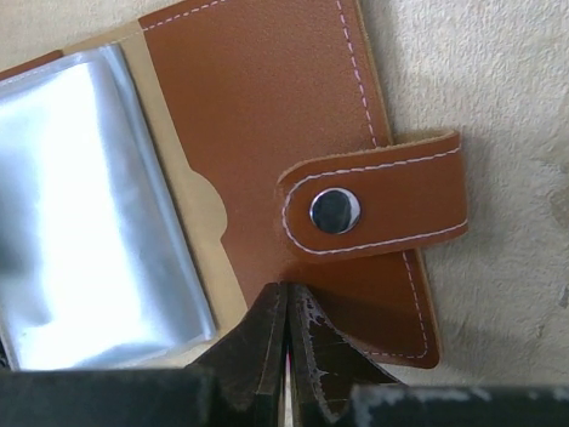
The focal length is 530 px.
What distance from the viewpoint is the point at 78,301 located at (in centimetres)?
16.0

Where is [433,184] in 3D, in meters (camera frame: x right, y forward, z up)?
(0.031, 0.110, 0.006)

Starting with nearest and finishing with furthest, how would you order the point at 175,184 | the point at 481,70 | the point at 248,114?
the point at 481,70, the point at 248,114, the point at 175,184

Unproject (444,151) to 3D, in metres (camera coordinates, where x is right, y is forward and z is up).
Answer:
(0.033, 0.107, 0.013)

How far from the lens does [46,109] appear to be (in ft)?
0.496

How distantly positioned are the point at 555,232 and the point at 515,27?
4.3 centimetres

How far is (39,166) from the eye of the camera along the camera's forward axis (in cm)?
15.5

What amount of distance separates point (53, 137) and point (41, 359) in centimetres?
6.9

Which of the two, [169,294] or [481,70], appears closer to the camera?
[481,70]

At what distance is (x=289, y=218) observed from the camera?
0.404ft

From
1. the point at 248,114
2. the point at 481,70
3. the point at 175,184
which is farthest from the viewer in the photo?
the point at 175,184

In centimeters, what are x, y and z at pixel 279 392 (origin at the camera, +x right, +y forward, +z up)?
(-0.1, 7.2, -2.5)

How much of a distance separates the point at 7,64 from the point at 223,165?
9.8cm

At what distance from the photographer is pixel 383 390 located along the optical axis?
0.033m

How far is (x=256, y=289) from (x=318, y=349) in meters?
0.065

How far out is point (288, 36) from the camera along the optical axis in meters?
0.121

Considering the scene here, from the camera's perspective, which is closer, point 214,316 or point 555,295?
point 555,295

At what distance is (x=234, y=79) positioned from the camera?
5.18 inches

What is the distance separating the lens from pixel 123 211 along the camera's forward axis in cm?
15.3

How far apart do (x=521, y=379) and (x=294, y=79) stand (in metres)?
0.091

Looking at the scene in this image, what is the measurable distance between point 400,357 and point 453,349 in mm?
14

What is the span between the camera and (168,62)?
0.456ft

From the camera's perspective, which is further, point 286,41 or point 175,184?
point 175,184
